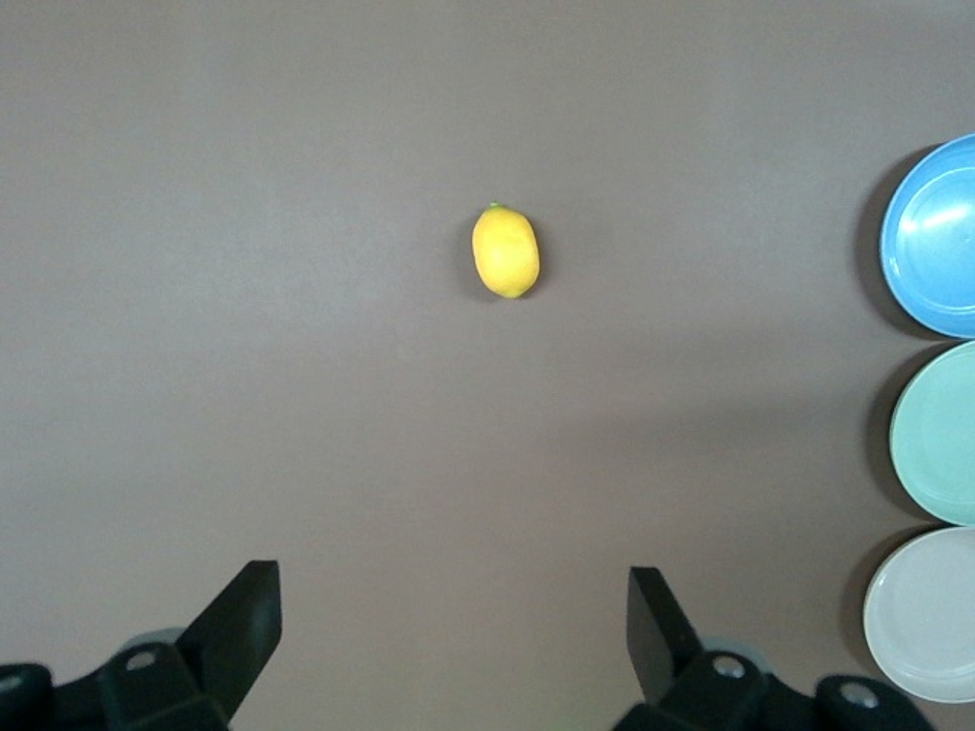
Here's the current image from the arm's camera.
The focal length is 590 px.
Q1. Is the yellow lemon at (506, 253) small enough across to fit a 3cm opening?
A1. no

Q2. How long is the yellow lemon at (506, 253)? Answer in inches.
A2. Estimated 3.7in.

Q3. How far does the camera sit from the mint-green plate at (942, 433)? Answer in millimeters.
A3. Roughly 609mm from the viewpoint.

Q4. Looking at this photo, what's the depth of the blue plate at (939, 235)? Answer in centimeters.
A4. 58.7cm.

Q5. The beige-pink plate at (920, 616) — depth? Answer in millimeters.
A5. About 636mm.

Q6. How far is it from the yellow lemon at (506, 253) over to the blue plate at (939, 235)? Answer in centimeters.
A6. Best guess: 43.8cm.

